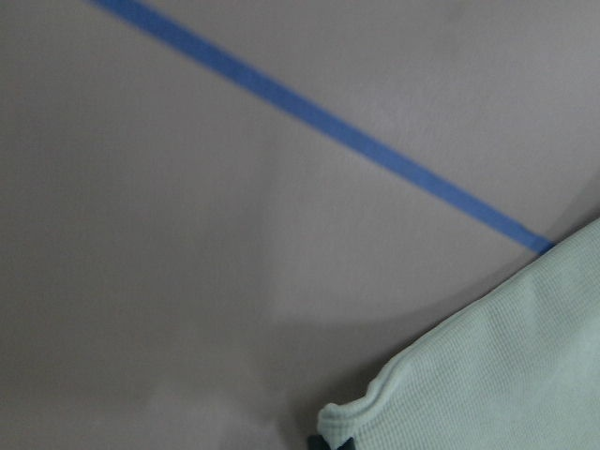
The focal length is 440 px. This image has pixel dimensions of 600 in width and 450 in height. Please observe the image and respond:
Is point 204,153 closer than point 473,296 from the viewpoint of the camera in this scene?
Yes

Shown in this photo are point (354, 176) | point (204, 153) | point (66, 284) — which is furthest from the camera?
point (354, 176)

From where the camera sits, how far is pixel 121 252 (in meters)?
0.155

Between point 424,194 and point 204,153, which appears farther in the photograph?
point 424,194

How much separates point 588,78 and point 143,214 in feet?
0.852

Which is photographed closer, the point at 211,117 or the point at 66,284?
the point at 66,284

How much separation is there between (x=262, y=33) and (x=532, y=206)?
16.4 cm

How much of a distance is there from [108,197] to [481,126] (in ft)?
0.585

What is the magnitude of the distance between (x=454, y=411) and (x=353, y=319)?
69mm

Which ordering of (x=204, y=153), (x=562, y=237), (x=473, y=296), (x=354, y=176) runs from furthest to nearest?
1. (x=562, y=237)
2. (x=473, y=296)
3. (x=354, y=176)
4. (x=204, y=153)

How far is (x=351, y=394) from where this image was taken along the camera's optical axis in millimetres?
189

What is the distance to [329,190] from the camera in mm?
189

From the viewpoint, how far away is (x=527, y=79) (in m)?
0.236

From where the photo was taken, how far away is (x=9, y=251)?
0.145 metres

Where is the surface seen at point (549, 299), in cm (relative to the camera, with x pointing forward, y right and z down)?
(23.0, 13.2, 3.8)

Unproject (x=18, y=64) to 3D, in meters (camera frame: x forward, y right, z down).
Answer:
(0.148, -0.096, -0.056)

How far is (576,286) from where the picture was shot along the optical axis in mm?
237

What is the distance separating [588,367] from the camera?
23.8 centimetres

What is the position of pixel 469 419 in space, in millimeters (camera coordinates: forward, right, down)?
(208, 80, 92)

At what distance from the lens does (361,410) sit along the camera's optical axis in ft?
0.598

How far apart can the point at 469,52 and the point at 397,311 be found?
136 millimetres

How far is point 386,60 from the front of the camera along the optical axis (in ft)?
0.664

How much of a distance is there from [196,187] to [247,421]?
0.093m
